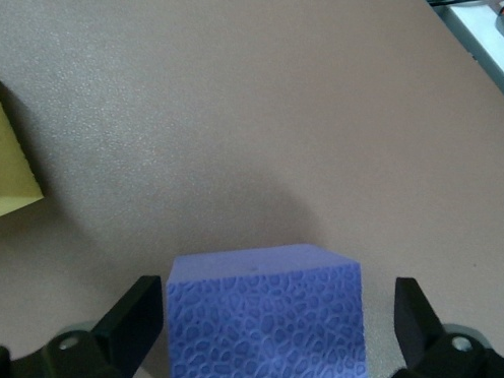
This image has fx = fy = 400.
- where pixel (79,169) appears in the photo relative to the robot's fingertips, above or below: Above.
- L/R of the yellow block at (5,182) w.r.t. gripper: Left.
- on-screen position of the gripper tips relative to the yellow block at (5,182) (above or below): Below.
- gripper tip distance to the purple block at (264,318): 1.8 in.
